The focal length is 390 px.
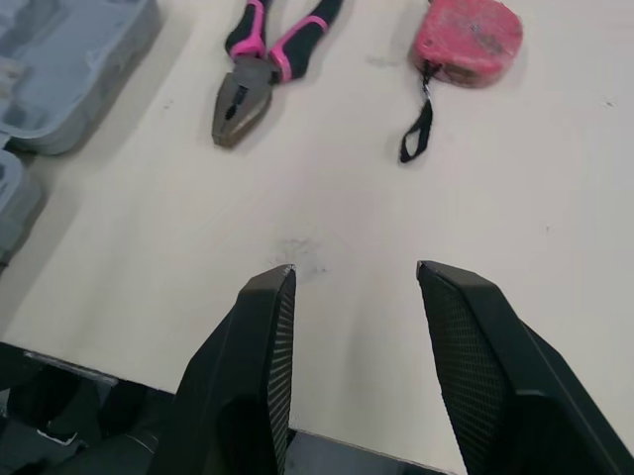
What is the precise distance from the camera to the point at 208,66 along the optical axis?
235 millimetres

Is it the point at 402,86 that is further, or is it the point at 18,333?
the point at 402,86

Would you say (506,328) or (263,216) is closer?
(506,328)

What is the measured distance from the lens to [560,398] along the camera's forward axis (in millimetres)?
58

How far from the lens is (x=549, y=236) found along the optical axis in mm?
202

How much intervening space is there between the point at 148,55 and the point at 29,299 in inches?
6.10

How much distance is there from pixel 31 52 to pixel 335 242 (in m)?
0.208

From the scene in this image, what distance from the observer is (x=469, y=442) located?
71 mm

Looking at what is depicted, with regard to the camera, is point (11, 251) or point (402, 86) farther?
point (402, 86)

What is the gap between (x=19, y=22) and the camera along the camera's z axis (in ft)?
0.737

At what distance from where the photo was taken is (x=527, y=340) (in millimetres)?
64

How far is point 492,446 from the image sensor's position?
0.208 ft

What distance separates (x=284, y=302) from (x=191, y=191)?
0.466 ft

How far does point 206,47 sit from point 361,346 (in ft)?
0.665

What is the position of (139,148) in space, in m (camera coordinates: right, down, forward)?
(-0.099, -0.050, 0.211)

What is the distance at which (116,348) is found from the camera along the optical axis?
0.173m

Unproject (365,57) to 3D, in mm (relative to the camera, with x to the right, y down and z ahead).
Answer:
(29, -117, 246)
